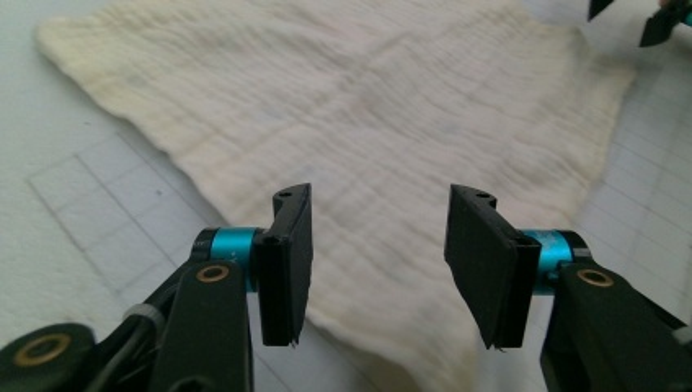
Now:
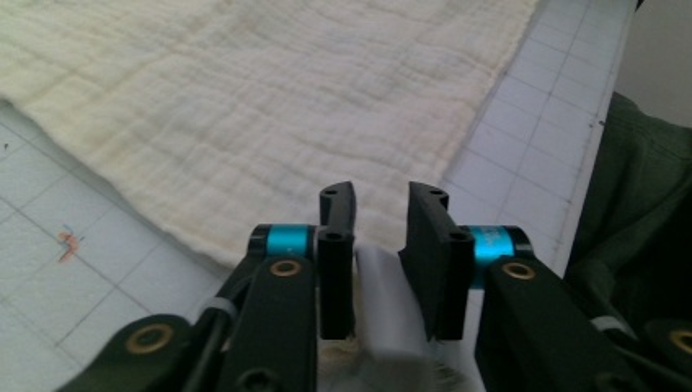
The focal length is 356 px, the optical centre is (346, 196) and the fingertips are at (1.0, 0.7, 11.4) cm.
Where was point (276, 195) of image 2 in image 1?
[388, 280]
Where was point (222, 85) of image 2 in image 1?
[343, 161]
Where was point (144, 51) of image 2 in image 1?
[276, 118]
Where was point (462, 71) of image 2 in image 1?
[559, 177]
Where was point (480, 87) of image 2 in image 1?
[575, 198]
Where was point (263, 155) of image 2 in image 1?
[377, 238]
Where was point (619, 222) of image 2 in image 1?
out of view
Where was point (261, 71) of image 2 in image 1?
[377, 152]
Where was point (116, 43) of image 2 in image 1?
[252, 108]
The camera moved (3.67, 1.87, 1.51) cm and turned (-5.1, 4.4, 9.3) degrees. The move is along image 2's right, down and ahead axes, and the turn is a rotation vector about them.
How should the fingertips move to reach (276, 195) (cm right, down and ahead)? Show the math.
In image 1: (388, 280)
Lens distortion: small
With the camera's turn undone = (388, 280) rotated by (5.1, -4.4, -9.3) degrees = (370, 241)
Shift in x = 370 − 276 = 94 px
Pixels from centre = 370 − 346 = 24 px
Depth = (focal length × move right − pixels from centre × move ahead) / shift = (356 × 3.67 − 24 × 1.51) / 94 = (1306.52 − 36.24) / 94 = 1270.28 / 94 = 13.5 cm
Right of the camera = (x − centre x) × depth / focal length = (276 − 346) × 13.5 / 356 = -2.7 cm
Down from the camera = (y − centre y) × depth / focal length = (195 − 196) × 13.5 / 356 = 0.0 cm
From the fingertips = (right, down, depth) − fingertips = (-2.7, 0.0, 13.5) − (1.0, 0.7, 11.4) = (-3.7, -0.7, 2.1) cm
If I closed now, would that point be between the fingertips? no
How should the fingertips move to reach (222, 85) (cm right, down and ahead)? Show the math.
In image 1: (343, 161)
Lens distortion: small
With the camera's turn undone = (343, 161) rotated by (5.1, -4.4, -9.3) degrees = (307, 132)
Shift in x = 307 − 222 = 85 px
Pixels from centre = 307 − 346 = -39 px
Depth = (focal length × move right − pixels from centre × move ahead) / shift = (356 × 3.67 − (-39) × 1.51) / 85 = (1306.52 − (-58.89)) / 85 = 1365.41 / 85 = 16.1 cm
Right of the camera = (x − centre x) × depth / focal length = (222 − 346) × 16.1 / 356 = -5.6 cm
Down from the camera = (y − centre y) × depth / focal length = (85 − 196) × 16.1 / 356 = -5.0 cm
From the fingertips = (right, down, depth) − fingertips = (-5.6, -5.0, 16.1) − (1.0, 0.7, 11.4) = (-6.6, -5.7, 4.7) cm
If I closed now, would that point be between the fingertips? no
